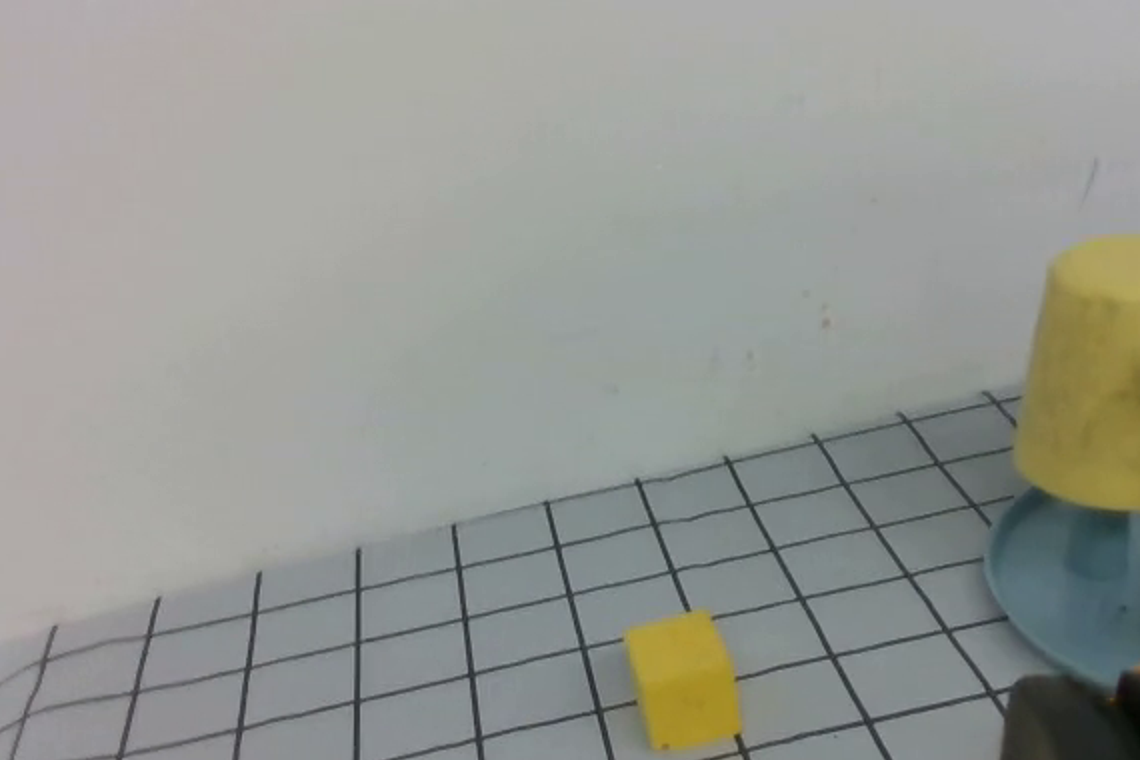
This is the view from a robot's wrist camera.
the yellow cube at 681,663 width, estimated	1.4 in.
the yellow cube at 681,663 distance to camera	17.8 in.
